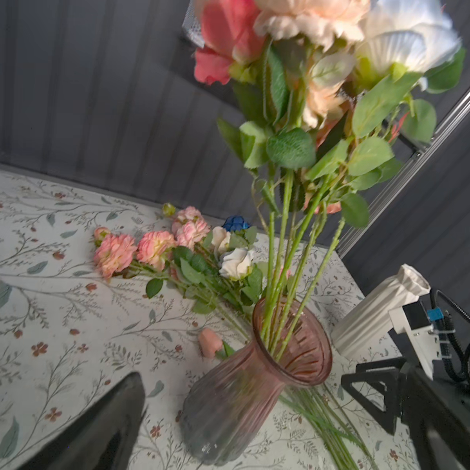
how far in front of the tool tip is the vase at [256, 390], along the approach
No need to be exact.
0.12 m
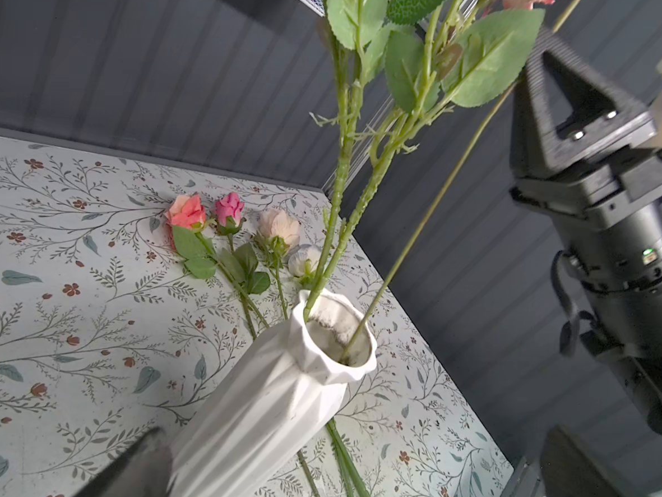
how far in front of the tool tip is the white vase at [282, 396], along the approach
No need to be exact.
0.12 m
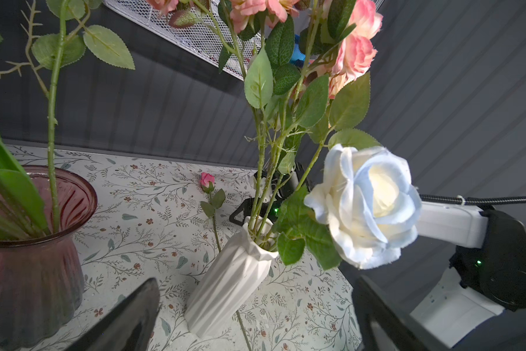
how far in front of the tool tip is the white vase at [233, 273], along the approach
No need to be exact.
0.14 m
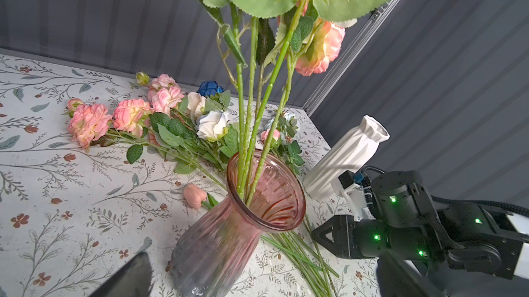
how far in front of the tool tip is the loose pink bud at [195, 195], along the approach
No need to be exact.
0.26 m
